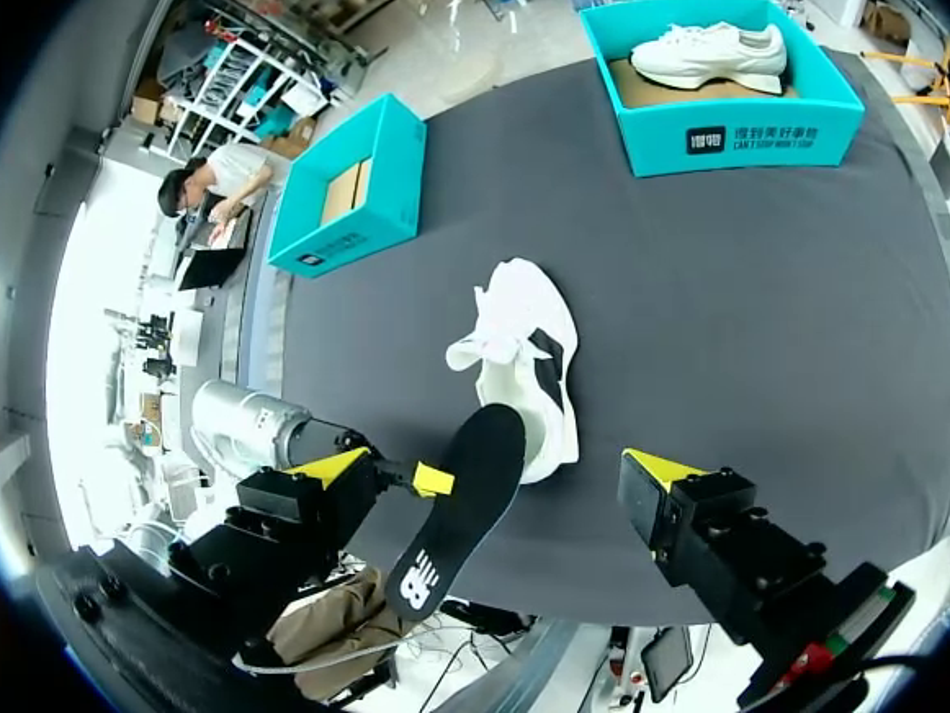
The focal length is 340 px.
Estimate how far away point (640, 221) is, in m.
0.43
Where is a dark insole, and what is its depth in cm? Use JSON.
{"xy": [484, 452], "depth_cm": 34.8}
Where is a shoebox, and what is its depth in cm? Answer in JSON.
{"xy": [350, 197], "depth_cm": 74.9}
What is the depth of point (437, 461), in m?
0.52
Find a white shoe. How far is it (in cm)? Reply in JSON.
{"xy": [525, 337], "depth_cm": 40.1}
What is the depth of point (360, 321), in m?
0.66
